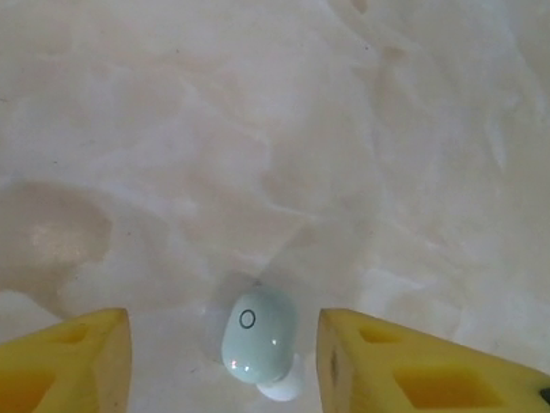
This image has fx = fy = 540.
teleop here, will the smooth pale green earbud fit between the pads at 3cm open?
yes

